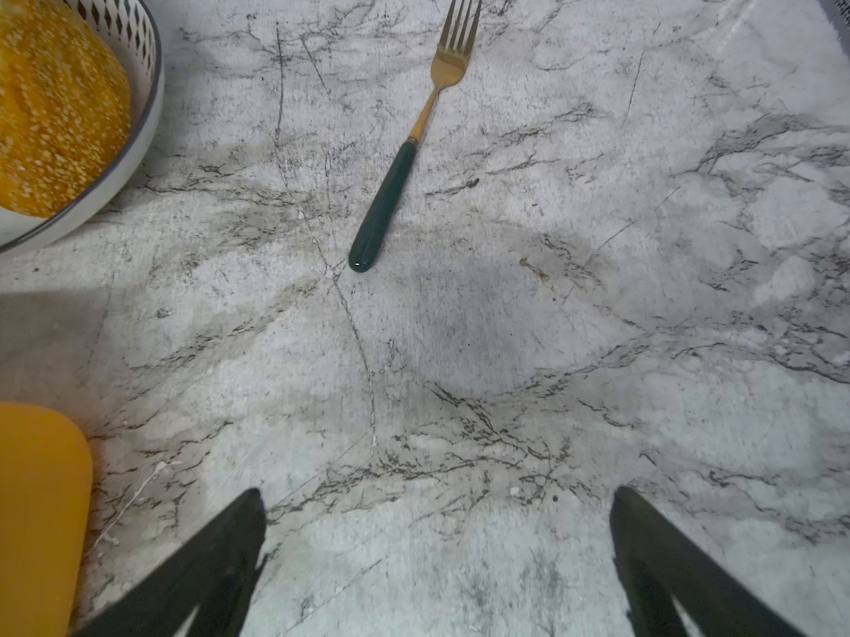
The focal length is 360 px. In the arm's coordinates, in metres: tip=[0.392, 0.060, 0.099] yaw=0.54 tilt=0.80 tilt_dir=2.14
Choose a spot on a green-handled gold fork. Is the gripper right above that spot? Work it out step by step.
Green-handled gold fork: at (449, 65)
Where the gripper would land: (445, 480)
Offset right in the picture: about 0.001 m
Offset up in the picture: about 0.251 m
Picture right, in the arm's axes = (cos(yaw), sin(yaw)) = (cos(0.54), sin(0.54)) = (0.858, 0.514)
Picture up, in the arm's axes = (-sin(yaw), cos(yaw)) = (-0.514, 0.858)
Move = offset right * picture right + offset up * picture up = 0.001 * (0.858, 0.514) + 0.251 * (-0.514, 0.858) = (-0.128, 0.216) m
Goal = tip + move = (0.392, 0.060) + (-0.128, 0.216) = (0.264, 0.276) m
Distance to move = sqrt((-0.128)^2 + 0.216^2) = 0.251 m
Lined up (within 0.02 m)? 0.251 >= 0.02, so no
